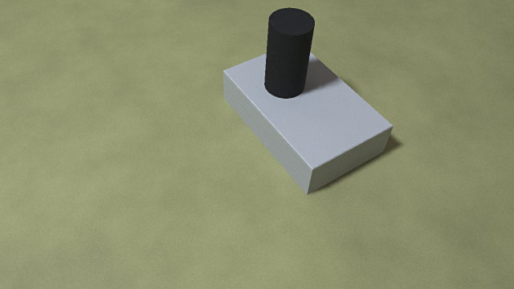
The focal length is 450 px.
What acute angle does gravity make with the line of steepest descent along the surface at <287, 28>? 90°
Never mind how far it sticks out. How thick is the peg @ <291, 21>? 24 mm
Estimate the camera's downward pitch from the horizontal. 50°
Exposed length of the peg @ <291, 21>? 44 mm
